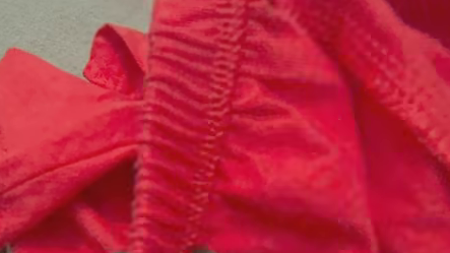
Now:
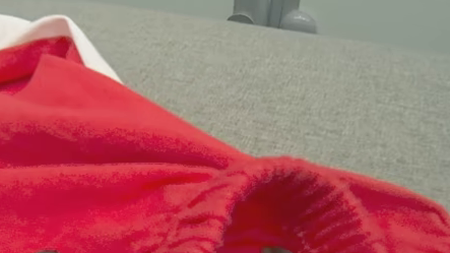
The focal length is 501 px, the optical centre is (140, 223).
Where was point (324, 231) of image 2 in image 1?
moved
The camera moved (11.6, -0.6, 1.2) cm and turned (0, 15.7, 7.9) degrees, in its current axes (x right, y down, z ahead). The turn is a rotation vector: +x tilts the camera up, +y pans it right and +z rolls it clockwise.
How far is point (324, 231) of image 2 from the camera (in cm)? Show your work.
Match in image 1: it moved, so can't triangulate
Depth by eye ≈ 10.9 cm
